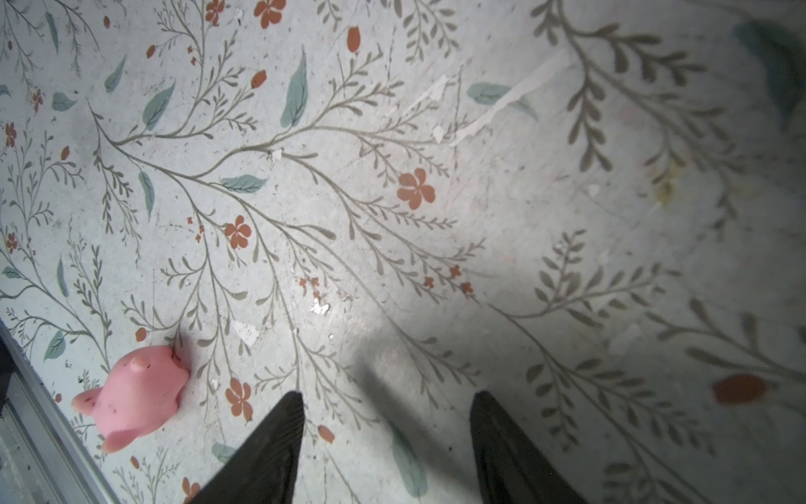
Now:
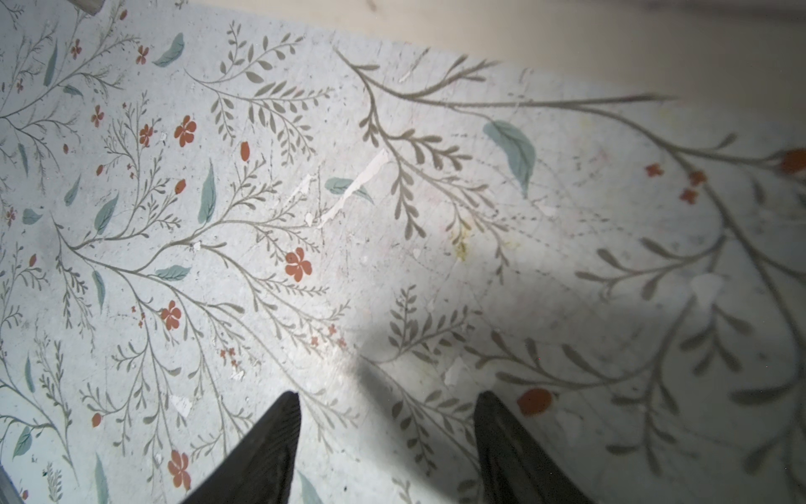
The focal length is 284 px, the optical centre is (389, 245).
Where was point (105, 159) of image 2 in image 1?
[158, 39]
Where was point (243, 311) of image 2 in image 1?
[334, 237]
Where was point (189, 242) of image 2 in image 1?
[267, 149]
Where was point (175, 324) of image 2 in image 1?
[243, 243]
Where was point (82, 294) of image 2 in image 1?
[126, 197]
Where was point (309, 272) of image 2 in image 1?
[430, 200]
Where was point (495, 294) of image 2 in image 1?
[707, 253]
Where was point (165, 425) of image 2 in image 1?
[224, 351]
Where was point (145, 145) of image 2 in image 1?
[213, 23]
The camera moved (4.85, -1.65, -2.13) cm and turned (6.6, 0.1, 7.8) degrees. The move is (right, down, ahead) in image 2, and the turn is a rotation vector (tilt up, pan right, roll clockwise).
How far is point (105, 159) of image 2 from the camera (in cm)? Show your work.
In image 1: (158, 39)
Lens distortion: small, but non-square pixels can throw off triangulation
Estimated depth ≈ 18.6 cm
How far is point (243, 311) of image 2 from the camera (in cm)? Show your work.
In image 1: (334, 237)
Lens distortion: small
Without the rotation = (334, 237) rotated by (-6.6, -0.1, -7.8) degrees = (335, 277)
Parallax in x = 335 − 243 = 92 px
Pixels from centre = 335 − 389 = -54 px
Depth = (focal length × move right − pixels from centre × move ahead) / parallax = (284 × 4.85 − (-54) × (-2.13)) / 92 = (1377.4 − 115.02) / 92 = 1262.38 / 92 = 13.7 cm
